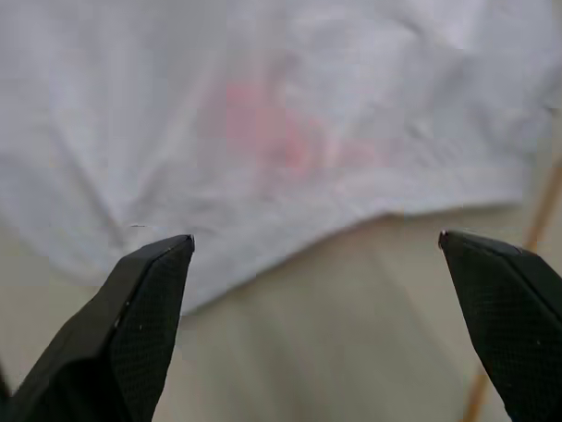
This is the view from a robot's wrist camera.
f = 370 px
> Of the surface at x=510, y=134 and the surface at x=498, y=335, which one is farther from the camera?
the surface at x=510, y=134
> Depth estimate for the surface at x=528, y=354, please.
66 millimetres
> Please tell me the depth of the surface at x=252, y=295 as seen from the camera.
177 millimetres
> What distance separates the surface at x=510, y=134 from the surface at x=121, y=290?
233 millimetres
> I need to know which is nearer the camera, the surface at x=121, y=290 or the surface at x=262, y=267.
the surface at x=121, y=290
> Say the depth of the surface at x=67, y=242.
171 millimetres
